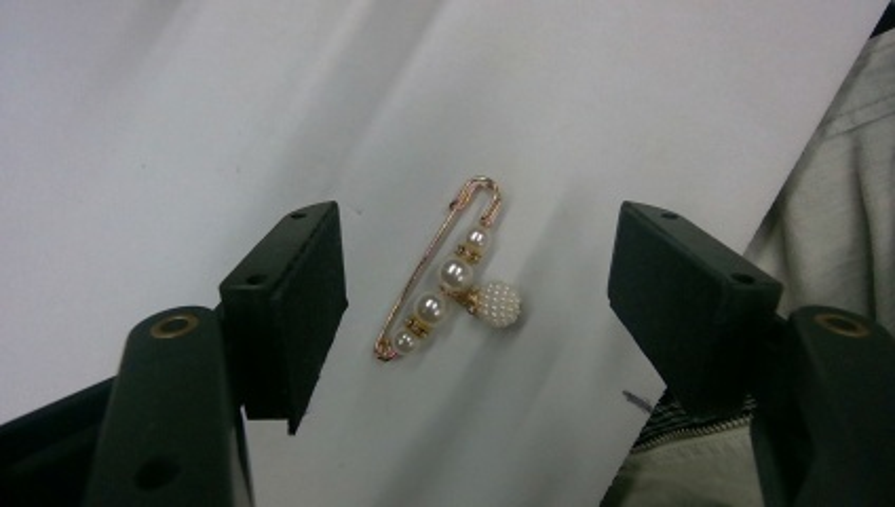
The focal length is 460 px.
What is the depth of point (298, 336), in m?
0.079
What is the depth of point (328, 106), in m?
0.135
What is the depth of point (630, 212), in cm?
9.6
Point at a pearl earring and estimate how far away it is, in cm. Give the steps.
Position in the image: (492, 301)
Edges: (420, 260), (518, 315)
Size in the image = √((518 - 420)² + (315 - 260)²) = 112 px
Actual size ≈ 3.1 cm
Distance = focal length · actual size / size in the image = 460 · 3.1 / 112 = 12.7 cm
